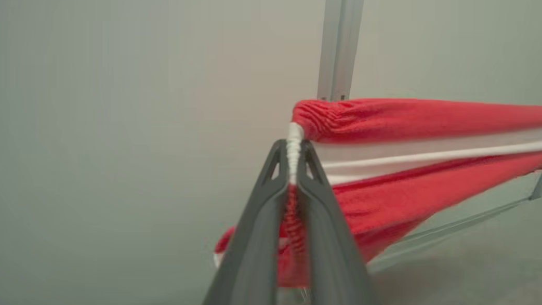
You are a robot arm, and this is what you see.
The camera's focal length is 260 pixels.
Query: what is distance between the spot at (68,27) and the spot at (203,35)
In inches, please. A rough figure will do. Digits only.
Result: 5
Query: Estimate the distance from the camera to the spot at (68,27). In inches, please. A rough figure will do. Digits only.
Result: 10
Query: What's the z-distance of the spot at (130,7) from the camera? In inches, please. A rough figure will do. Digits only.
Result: 10
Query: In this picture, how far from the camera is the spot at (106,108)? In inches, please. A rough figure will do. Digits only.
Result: 11
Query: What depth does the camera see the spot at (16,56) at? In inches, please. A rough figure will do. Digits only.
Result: 9
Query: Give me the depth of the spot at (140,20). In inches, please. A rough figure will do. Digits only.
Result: 11
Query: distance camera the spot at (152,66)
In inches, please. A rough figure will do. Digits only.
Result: 11
